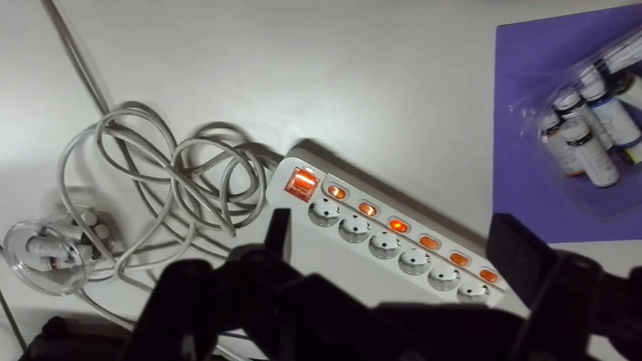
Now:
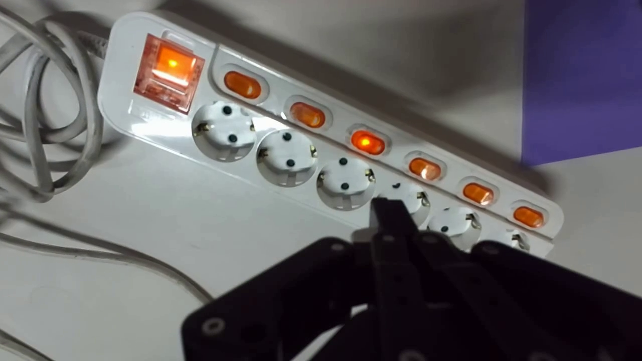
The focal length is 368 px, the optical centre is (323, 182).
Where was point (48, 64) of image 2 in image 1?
[237, 165]
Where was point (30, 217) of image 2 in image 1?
[206, 237]
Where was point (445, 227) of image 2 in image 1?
[441, 275]
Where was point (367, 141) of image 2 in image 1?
[398, 225]
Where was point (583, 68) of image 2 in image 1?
[529, 195]
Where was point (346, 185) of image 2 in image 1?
[385, 244]
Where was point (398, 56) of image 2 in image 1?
[421, 178]
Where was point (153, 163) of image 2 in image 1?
hidden
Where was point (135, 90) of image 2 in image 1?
[284, 189]
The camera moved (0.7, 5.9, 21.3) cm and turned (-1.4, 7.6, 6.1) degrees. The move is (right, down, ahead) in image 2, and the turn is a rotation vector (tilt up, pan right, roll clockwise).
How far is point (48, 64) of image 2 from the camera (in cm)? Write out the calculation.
Same point in image 1: (237, 165)
Lens distortion: small
With the camera's turn undone = (237, 165) rotated by (1.4, -7.6, -6.1) degrees = (182, 167)
Disparity in x = 182 - 48 = 134 px
Pixels from centre = 182 - 323 = -141 px
Depth = (focal length · move right - pixels from centre · move ahead) / disparity = (368 · 0.7 - (-141) · 21.3) / 134 = (257.6 - (-3003.3)) / 134 = 3260.9 / 134 = 24.3 cm
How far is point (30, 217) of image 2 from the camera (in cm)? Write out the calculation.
Same point in image 1: (206, 237)
Lens distortion: small
With the camera's turn undone = (206, 237) rotated by (1.4, -7.6, -6.1) degrees = (157, 246)
Disparity in x = 157 - 30 = 127 px
Pixels from centre = 157 - 323 = -166 px
Depth = (focal length · move right - pixels from centre · move ahead) / disparity = (368 · 0.7 - (-166) · 21.3) / 127 = (257.6 - (-3535.8)) / 127 = 3793.4 / 127 = 29.9 cm
